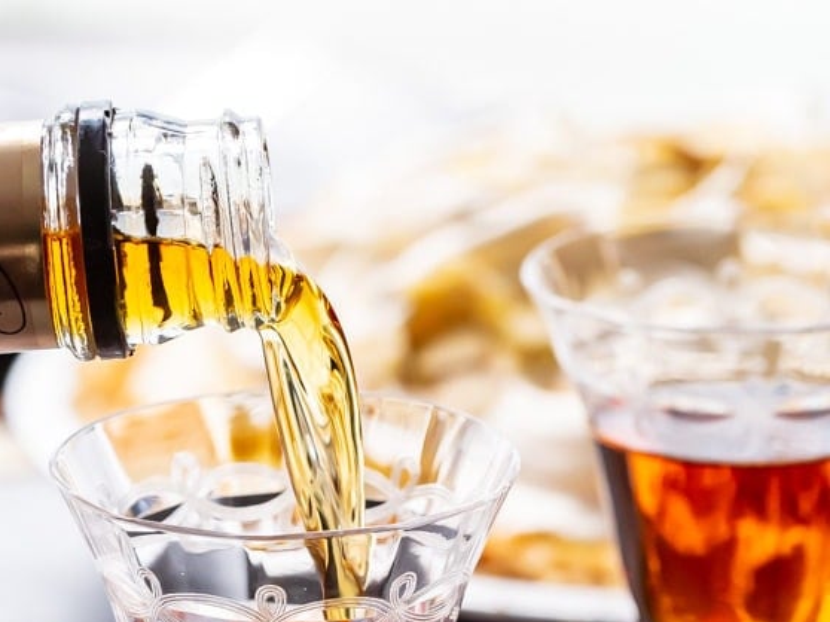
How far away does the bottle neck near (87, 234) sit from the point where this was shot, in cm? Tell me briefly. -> The distance between the lens and the bottle neck near (87, 234) is 50.4 centimetres.
